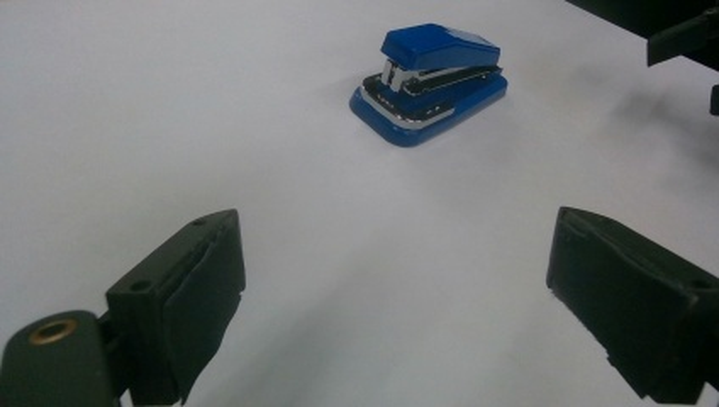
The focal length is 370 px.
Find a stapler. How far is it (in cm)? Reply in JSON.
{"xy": [440, 80], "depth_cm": 24.1}
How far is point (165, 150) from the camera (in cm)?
19.1
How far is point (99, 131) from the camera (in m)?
0.19
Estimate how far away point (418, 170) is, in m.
0.22
